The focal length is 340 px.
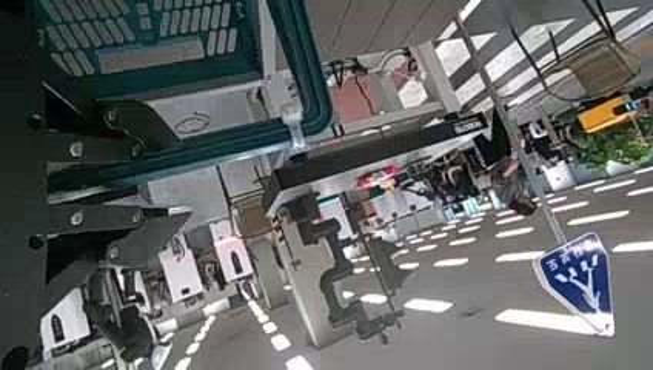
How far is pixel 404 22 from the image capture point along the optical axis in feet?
1.99

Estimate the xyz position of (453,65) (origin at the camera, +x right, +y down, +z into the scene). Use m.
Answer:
(1.189, -1.179, 3.169)

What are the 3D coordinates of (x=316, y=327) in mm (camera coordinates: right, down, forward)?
(-198, 2267, 5451)

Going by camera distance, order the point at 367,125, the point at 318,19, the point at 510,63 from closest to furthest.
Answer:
1. the point at 318,19
2. the point at 367,125
3. the point at 510,63

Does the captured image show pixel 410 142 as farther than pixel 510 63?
No

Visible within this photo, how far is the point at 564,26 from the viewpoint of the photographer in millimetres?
3017

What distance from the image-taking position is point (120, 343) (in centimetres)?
198.8

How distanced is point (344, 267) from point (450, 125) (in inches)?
36.46

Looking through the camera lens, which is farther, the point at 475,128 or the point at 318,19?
the point at 475,128

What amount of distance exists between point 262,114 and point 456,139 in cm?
106.1

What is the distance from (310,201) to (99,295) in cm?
146.4

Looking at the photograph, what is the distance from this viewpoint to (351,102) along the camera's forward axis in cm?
231.7

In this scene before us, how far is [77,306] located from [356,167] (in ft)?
17.59

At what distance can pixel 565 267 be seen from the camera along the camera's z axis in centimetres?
173.6

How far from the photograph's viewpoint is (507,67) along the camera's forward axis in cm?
361.5

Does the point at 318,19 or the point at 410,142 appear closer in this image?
the point at 318,19

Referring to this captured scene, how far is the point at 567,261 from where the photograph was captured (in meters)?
1.75

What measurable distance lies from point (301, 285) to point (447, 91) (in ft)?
14.34

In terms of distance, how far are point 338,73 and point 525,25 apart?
2.04 metres

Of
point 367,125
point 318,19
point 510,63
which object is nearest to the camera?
point 318,19

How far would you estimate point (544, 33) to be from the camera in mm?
3036

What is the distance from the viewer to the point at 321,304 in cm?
551.7

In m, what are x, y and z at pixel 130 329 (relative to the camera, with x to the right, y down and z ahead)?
(-1.227, 0.867, 2.049)
